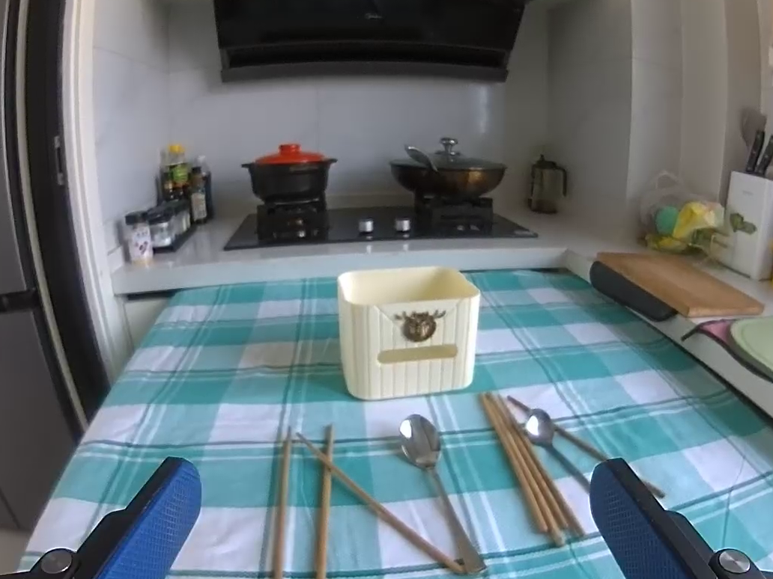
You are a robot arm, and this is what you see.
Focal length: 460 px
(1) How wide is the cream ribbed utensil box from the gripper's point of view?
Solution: 158 mm
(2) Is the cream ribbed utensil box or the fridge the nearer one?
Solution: The cream ribbed utensil box
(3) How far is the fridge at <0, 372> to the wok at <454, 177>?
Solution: 1214 mm
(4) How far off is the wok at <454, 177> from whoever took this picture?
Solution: 1065 mm
